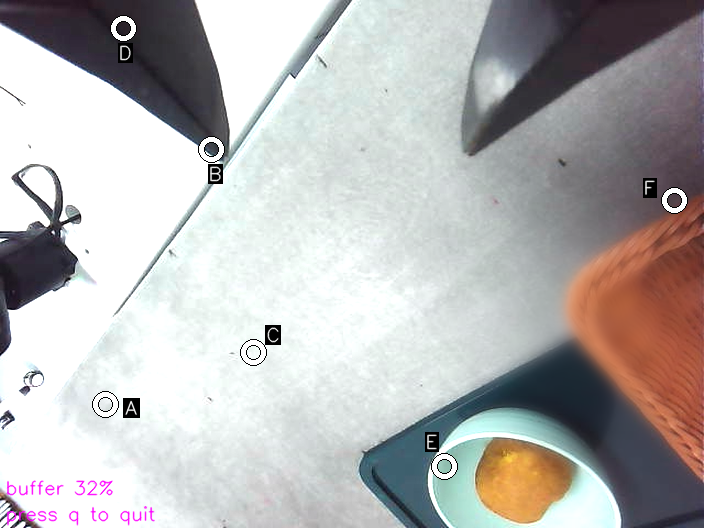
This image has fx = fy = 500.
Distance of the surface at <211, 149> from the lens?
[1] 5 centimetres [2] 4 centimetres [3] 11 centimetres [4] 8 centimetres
3

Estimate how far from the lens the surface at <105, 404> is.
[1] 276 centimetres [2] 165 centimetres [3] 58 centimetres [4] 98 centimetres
3

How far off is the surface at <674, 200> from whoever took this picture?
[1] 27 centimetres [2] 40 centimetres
1

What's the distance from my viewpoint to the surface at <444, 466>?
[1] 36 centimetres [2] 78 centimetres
1

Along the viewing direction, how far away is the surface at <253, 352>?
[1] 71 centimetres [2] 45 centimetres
2

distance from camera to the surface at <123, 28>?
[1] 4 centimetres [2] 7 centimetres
2

